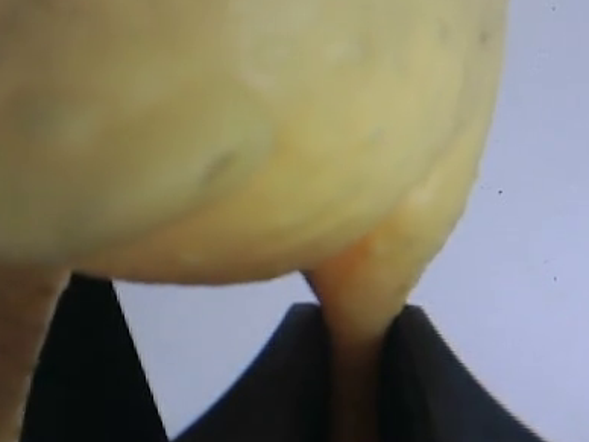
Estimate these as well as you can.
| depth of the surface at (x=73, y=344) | 38.3 cm. |
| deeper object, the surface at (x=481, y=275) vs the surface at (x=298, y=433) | The surface at (x=481, y=275). |
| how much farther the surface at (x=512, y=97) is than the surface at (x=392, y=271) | 24.7 cm. |
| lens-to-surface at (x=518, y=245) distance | 35.5 cm. |
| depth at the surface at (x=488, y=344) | 35.9 cm. |
